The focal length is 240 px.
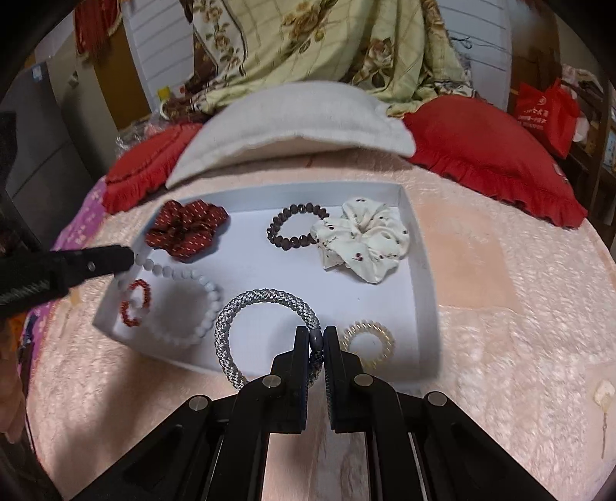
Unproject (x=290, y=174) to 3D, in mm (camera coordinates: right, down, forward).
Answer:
(-30, -149, 336)

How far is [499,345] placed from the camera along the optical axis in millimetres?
147

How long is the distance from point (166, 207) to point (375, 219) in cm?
24.2

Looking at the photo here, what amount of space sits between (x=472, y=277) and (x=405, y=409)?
0.179m

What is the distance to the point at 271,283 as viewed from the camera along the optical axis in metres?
0.218

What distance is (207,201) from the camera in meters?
0.293

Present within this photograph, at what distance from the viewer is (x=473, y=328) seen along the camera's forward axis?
16.2 cm

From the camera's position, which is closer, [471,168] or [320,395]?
[320,395]

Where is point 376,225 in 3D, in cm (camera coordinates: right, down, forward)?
(5.9, -4.3, 20.3)

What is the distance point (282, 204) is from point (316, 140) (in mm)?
103

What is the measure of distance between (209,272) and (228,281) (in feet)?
0.100

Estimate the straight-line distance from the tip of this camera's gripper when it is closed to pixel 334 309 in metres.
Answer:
0.068

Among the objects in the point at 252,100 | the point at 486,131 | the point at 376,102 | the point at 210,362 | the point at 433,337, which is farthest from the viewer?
the point at 376,102

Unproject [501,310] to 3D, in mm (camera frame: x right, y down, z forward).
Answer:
(175, 34, 164)

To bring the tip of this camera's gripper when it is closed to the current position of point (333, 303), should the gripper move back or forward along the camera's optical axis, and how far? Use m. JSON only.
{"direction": "forward", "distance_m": 0.068}

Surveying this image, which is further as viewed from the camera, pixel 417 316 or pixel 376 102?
pixel 376 102

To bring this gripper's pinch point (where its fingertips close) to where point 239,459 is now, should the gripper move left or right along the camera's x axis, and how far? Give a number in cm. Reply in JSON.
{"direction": "left", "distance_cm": 1.9}

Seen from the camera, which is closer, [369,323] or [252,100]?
[369,323]

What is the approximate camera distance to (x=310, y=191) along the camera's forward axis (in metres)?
0.267

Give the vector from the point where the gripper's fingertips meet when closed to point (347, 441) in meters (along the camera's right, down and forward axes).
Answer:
(0.024, 0.078, 0.002)

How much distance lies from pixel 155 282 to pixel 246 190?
6.33 inches

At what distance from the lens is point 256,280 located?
0.731 feet

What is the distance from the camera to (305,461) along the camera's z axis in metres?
0.126

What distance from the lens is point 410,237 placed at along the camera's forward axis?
21.3 cm

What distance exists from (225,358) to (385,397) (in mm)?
80

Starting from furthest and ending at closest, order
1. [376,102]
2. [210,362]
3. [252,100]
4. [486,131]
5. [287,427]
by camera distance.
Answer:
[376,102] → [252,100] → [486,131] → [210,362] → [287,427]

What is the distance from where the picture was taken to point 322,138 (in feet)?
0.918
